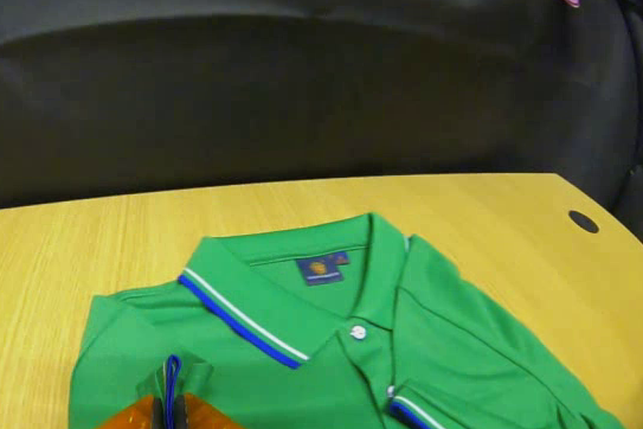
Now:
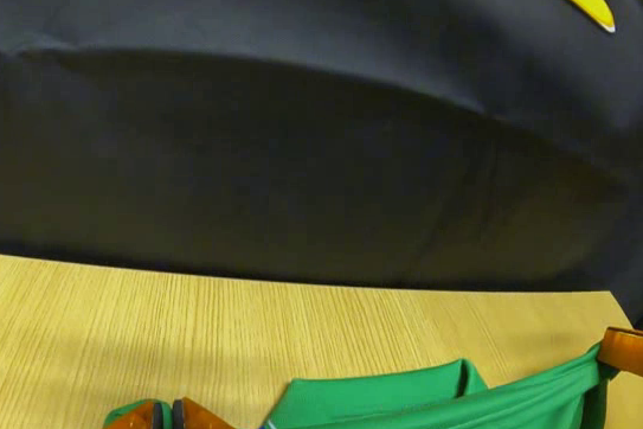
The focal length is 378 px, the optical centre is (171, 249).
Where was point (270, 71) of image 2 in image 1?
[136, 28]
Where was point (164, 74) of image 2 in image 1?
[65, 46]
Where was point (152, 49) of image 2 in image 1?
[54, 31]
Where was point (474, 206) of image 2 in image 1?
[341, 94]
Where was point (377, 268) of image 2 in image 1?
[277, 163]
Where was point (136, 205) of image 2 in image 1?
[68, 144]
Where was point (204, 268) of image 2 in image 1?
[133, 188]
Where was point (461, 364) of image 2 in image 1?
[368, 215]
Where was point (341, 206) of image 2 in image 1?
[221, 113]
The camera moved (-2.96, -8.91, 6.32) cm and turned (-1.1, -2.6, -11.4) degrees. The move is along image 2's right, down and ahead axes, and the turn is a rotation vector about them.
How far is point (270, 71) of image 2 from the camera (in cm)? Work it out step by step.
In image 1: (136, 28)
Lens distortion: too large to triangulate
Estimated depth ≈ 17.4 cm
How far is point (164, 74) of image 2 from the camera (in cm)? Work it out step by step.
In image 1: (65, 46)
Lens distortion: too large to triangulate
Estimated depth ≈ 18.3 cm
